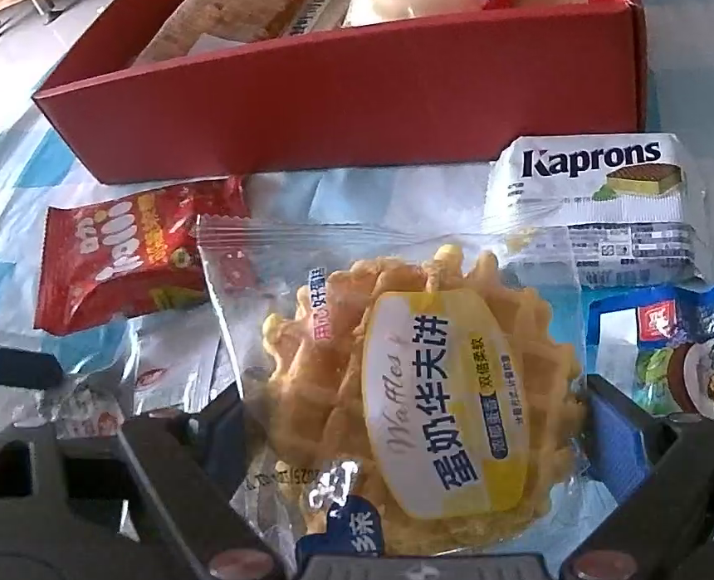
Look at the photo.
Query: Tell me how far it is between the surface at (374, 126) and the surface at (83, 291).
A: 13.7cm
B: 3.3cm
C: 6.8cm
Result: A
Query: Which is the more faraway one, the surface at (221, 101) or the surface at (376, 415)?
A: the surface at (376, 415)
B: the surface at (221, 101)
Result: B
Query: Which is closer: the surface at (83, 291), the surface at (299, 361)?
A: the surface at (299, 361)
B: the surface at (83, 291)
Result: A
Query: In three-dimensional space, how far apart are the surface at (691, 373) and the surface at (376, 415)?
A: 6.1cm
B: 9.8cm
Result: B
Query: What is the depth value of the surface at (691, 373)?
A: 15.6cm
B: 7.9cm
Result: A
